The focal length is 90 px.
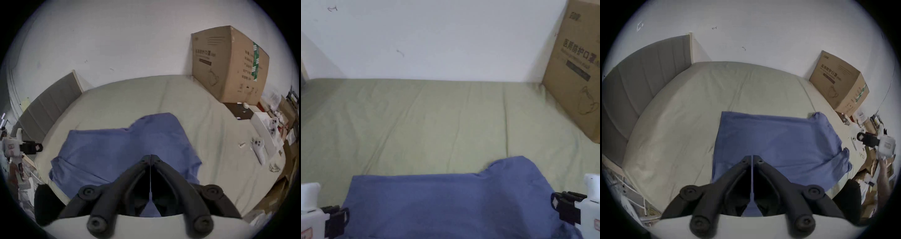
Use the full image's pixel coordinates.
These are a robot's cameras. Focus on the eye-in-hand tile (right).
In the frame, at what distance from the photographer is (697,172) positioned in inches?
7.25

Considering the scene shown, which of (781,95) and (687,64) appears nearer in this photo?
(781,95)

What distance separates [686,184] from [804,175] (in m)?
0.361

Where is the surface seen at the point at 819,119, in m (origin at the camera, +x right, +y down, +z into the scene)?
(0.393, -0.002, 0.413)

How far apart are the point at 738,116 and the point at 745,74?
0.421 meters

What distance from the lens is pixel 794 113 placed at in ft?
1.373

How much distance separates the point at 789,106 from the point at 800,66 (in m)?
0.854

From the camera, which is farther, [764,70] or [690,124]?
[764,70]

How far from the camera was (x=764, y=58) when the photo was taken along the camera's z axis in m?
0.827

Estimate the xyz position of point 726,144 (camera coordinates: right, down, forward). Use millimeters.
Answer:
(-77, 75, 258)

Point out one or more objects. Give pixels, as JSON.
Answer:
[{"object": "grey headboard", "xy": [634, 77]}]

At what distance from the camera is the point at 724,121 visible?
1.022ft

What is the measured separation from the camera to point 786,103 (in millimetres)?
455

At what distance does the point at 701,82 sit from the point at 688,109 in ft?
0.810

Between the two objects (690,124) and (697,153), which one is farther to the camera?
(690,124)

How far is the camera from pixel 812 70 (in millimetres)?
897

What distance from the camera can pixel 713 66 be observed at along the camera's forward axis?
0.673 meters

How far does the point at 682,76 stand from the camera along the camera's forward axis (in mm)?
505
